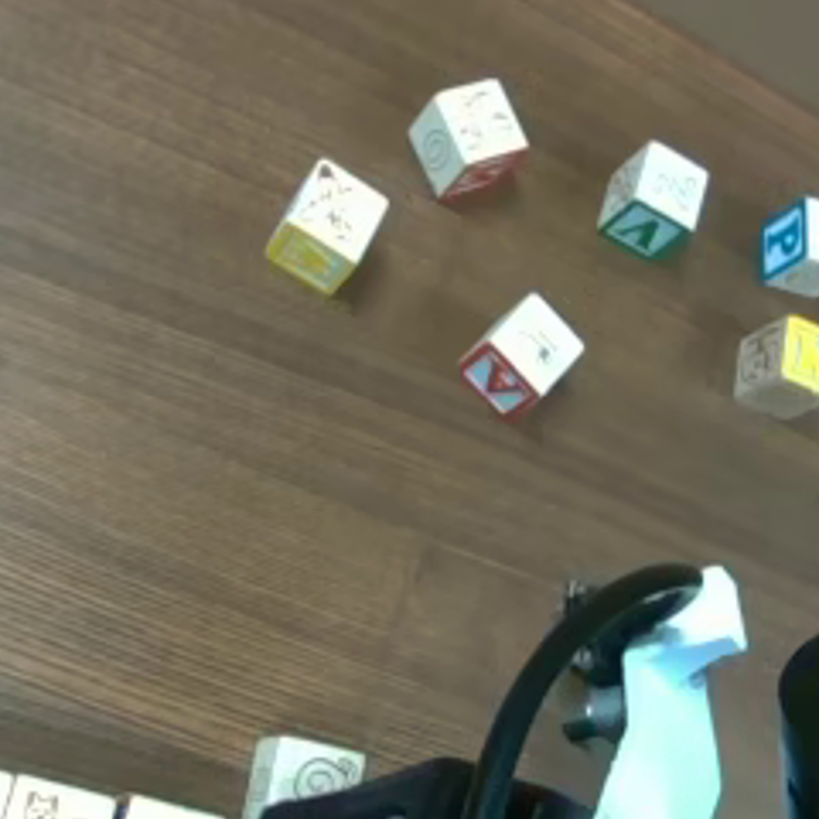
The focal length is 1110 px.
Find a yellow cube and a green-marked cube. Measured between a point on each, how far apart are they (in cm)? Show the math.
Yellow cube: pixel (789, 353), depth ≈ 45.3 cm
Green-marked cube: pixel (653, 196), depth ≈ 44.4 cm
Offset across the image ≈ 8.5 cm
Depth offset = 45.3 - 44.4 = 0.9 cm
Distance = sqrt(offset across the image^2 + depth offset^2) = sqrt(8.5^2 + 0.9^2) = 8.5 cm
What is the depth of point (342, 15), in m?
0.444
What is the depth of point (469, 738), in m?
0.404
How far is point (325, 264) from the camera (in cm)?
40.1
